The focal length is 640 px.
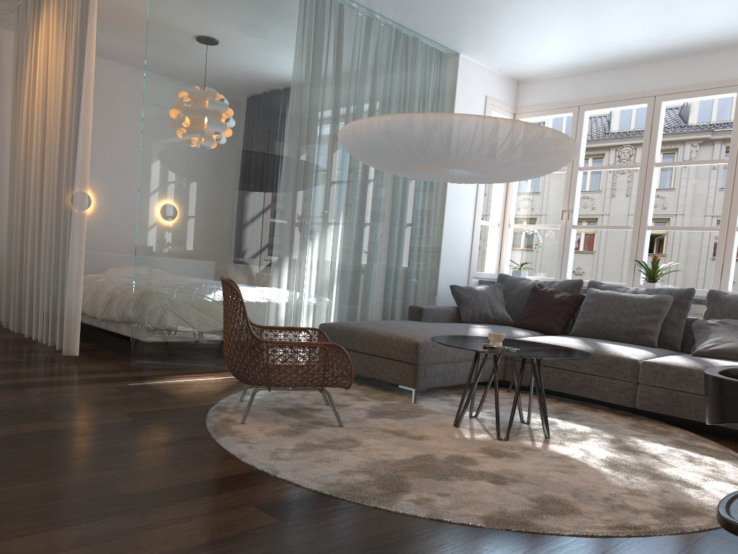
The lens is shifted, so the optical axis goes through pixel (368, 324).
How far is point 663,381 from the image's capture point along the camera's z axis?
12.7 ft

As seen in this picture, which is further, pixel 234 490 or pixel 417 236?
pixel 417 236

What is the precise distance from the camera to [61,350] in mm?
4628

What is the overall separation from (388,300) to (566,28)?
2528mm

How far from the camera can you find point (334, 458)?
2.72 m

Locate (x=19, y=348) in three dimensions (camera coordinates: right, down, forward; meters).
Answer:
(-2.65, 0.18, 4.83)

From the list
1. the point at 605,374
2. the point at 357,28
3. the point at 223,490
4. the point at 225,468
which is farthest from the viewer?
the point at 357,28

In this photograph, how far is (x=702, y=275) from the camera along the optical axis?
55.6m

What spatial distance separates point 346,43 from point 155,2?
1506mm

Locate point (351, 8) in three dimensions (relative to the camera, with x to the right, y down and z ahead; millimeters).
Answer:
(-131, -2351, 4736)

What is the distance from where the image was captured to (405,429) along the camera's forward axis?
3.30 m

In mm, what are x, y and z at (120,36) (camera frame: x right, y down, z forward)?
(-2324, -2699, 5967)

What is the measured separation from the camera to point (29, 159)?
513cm

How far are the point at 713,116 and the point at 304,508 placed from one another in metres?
63.4

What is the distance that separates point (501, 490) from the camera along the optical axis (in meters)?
2.49

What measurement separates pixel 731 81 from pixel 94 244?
6.17m

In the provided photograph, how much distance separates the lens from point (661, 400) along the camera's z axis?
3864 millimetres

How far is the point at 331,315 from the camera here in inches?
196

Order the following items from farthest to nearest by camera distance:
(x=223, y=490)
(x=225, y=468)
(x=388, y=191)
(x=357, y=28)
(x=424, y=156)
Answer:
(x=388, y=191), (x=357, y=28), (x=424, y=156), (x=225, y=468), (x=223, y=490)

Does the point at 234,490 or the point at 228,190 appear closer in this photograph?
the point at 234,490

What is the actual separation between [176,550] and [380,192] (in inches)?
152

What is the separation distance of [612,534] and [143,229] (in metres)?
3.03

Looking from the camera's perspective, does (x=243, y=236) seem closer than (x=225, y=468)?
No
